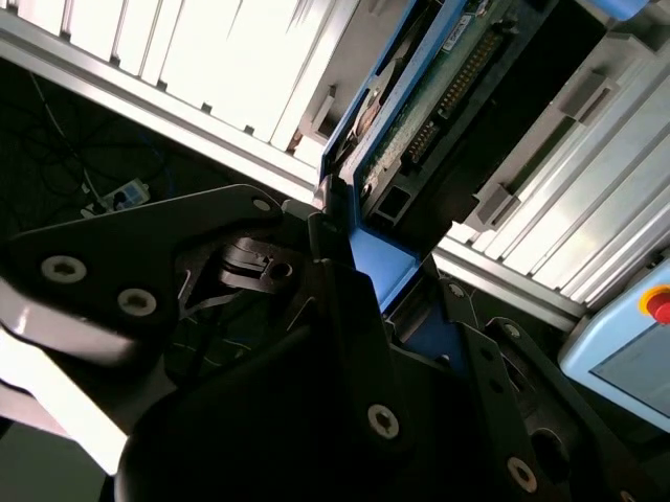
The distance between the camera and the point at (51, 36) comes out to 32.7 centimetres.
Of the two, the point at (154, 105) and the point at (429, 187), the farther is the point at (154, 105).
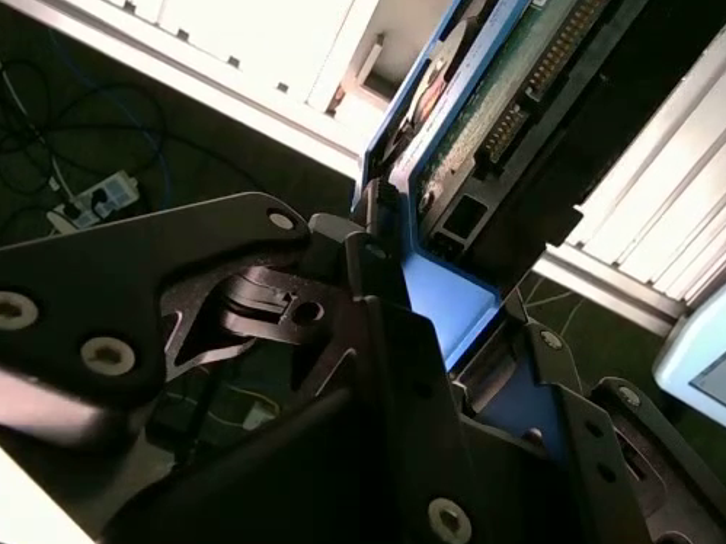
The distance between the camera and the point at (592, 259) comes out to 50.0 centimetres.
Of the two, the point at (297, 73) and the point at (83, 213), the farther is the point at (83, 213).
